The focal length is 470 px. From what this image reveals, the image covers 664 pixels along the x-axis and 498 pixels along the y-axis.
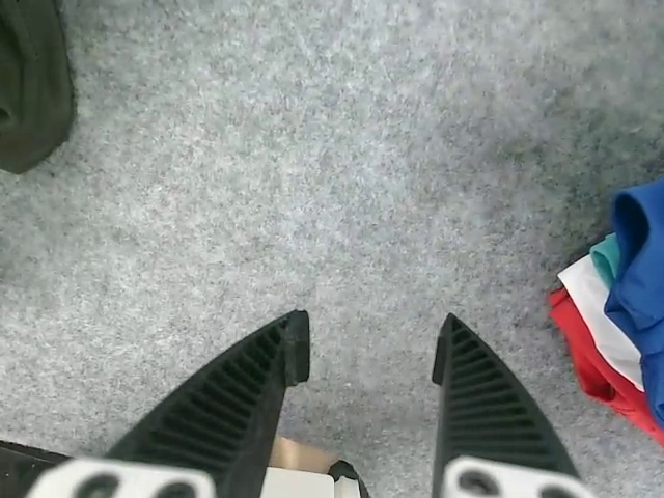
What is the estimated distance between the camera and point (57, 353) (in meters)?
0.231

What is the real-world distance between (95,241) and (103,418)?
0.098 m

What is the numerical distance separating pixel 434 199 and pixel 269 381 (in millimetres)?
128

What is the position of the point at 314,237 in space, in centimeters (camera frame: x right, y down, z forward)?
(-1.2, -0.6, 21.3)

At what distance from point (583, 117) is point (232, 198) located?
0.153 m

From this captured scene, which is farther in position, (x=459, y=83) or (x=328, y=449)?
(x=328, y=449)

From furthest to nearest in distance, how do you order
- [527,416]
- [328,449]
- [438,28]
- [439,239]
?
[328,449] > [439,239] > [438,28] > [527,416]

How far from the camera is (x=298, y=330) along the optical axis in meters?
0.125

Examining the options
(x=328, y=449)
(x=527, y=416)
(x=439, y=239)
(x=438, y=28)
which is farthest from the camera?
(x=328, y=449)

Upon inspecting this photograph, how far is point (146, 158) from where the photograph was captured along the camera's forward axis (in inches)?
7.92

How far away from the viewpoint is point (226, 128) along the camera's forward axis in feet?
0.648

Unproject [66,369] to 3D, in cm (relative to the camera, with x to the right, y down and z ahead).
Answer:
(-13.7, 6.0, 23.4)

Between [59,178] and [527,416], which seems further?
[59,178]

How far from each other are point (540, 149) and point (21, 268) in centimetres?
23.9

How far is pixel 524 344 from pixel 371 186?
110mm

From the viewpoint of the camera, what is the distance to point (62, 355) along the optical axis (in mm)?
232

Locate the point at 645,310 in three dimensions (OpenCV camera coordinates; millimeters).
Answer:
(103, 21, 159)

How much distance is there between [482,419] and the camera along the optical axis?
0.091 m

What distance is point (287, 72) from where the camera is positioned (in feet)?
0.625

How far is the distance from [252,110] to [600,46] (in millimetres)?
143

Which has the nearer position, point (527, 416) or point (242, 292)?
point (527, 416)

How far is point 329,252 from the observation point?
216 millimetres

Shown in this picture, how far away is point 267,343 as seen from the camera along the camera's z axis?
0.386 feet
